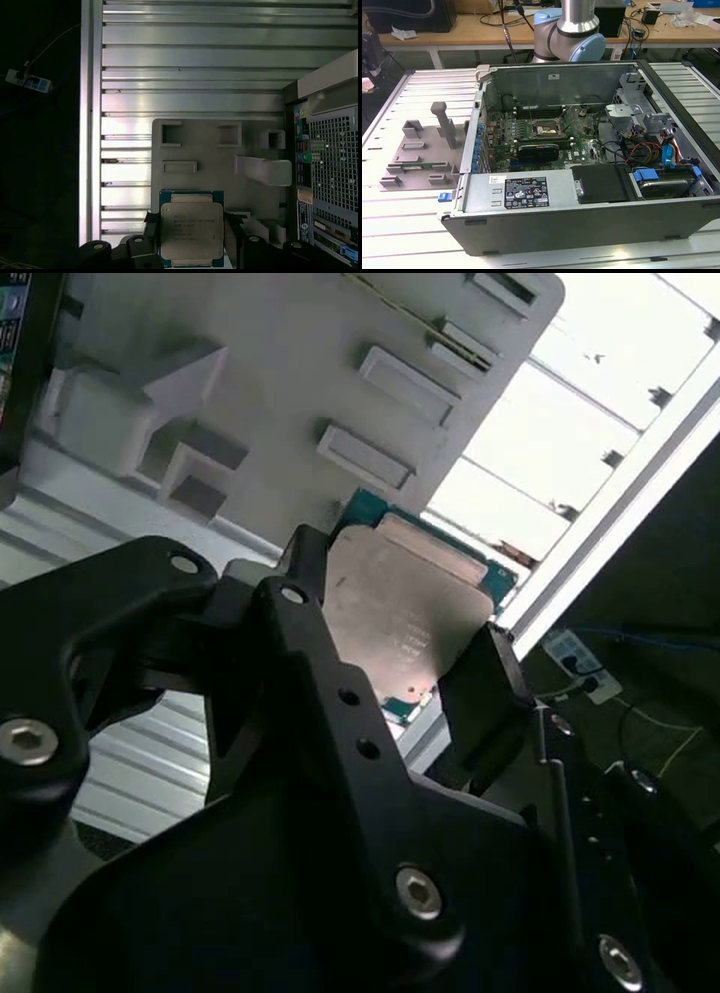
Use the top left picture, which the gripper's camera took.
As for the cpu at pixel (191, 225) and the spot at (61, 228), the farther away is the spot at (61, 228).
As for the spot at (20, 13) and the spot at (306, 255), the farther away is the spot at (20, 13).
From the lens, the spot at (235, 19) is about 39cm away.
